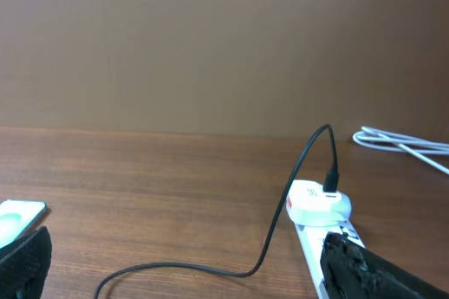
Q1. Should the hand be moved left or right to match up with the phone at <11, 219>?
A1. Confirmed: left.

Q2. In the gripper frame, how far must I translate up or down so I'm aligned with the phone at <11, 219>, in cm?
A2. It's 17.4cm down.

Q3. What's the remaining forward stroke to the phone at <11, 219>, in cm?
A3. Approx. 21.8cm.

